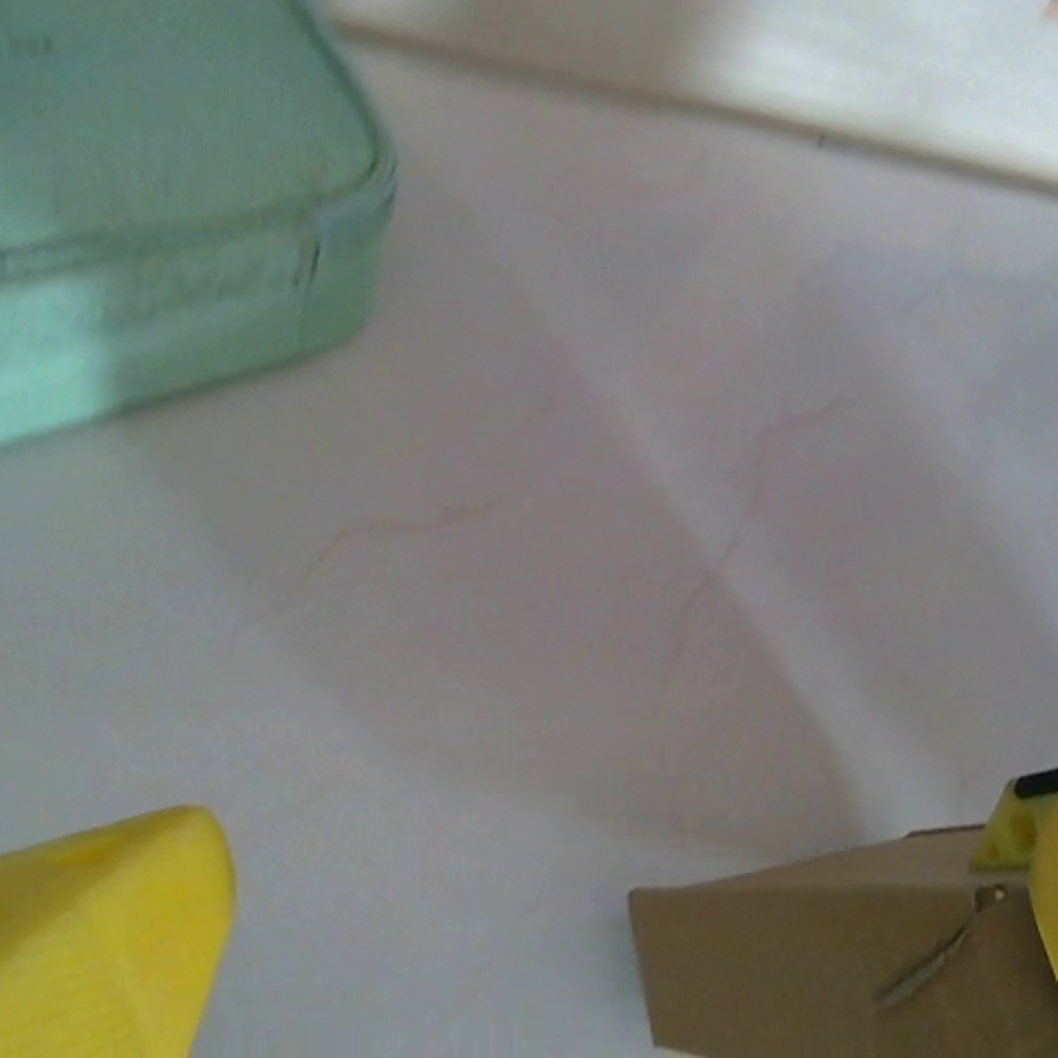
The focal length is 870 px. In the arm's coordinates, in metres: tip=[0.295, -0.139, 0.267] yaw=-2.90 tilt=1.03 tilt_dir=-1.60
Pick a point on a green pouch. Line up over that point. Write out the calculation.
Green pouch: at (109, 221)
Spot straight below the gripper: (335, 969)
Offset right in the picture ≈ -0.117 m
Offset up in the picture ≈ 0.213 m
Picture right, in the arm's axes = (cos(yaw), sin(yaw)) = (cos(-2.90), sin(-2.90)) = (-0.971, -0.239)
Picture up, in the arm's axes = (-sin(yaw), cos(yaw)) = (0.239, -0.971)
Move = offset right · picture right + offset up · picture up = -0.117 · (-0.971, -0.239) + 0.213 · (0.239, -0.971) = (0.165, -0.179) m
New position = tip + move = (0.295, -0.139) + (0.165, -0.179) = (0.460, -0.318) m
Distance to move = √(0.165² + (-0.179)²) = 0.243 m
Lined up to begin with (within 0.02 m)? 0.243 ≥ 0.02, so no
